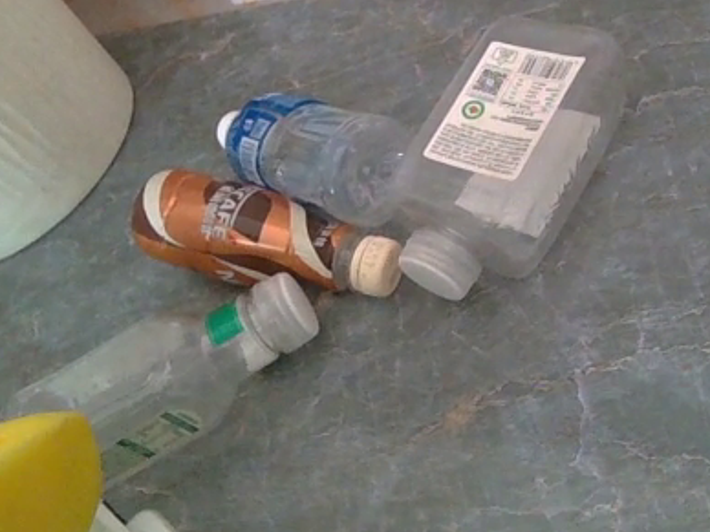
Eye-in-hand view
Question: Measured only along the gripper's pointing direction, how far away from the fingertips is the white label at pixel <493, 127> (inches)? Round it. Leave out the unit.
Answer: 11

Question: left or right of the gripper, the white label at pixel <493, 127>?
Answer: right

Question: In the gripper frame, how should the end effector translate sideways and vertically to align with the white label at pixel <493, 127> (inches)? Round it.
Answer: right by 1, then down by 3

